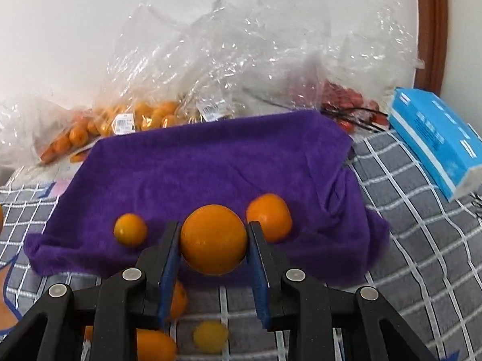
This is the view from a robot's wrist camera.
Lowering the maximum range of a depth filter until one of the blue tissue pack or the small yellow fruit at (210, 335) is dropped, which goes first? the blue tissue pack
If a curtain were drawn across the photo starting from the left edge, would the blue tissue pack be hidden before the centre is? no
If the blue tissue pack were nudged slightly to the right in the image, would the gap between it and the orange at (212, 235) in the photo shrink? no
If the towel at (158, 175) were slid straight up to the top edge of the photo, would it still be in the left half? yes
